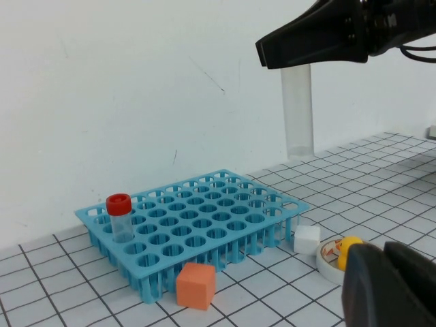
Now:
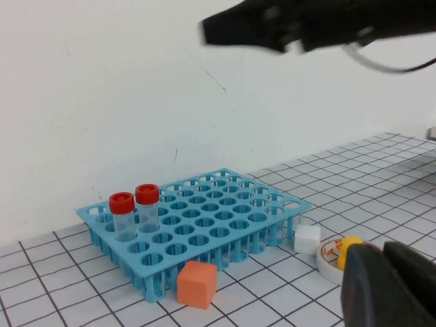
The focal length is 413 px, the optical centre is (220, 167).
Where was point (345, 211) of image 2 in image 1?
[345, 211]
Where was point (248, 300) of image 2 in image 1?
[248, 301]
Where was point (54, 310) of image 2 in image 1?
[55, 313]
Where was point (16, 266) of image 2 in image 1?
[17, 269]
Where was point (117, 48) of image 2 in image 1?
[115, 51]
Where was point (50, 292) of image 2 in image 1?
[51, 295]
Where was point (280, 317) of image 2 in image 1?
[280, 317]
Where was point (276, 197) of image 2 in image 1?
[275, 198]
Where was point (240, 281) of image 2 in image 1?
[240, 282]
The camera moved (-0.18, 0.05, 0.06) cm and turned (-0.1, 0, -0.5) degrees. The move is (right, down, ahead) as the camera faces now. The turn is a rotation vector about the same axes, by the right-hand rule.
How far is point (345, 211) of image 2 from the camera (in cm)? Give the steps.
Same point in image 1: (345, 211)
Lens distortion: small
With the camera's turn undone = (345, 211) rotated by (0.1, 0, 0.5) degrees = (345, 211)
Shift in x = 345 - 345 = 0 px, too small to triangulate
Depth by eye ~ 73.6 cm
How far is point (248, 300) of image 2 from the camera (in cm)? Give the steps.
Same point in image 1: (248, 301)
Lens distortion: small
With the camera's turn undone = (248, 301) rotated by (0.1, 0, 0.5) degrees = (247, 300)
Shift in x = 247 - 248 = -1 px, too small to triangulate
Depth by eye ~ 49.2 cm
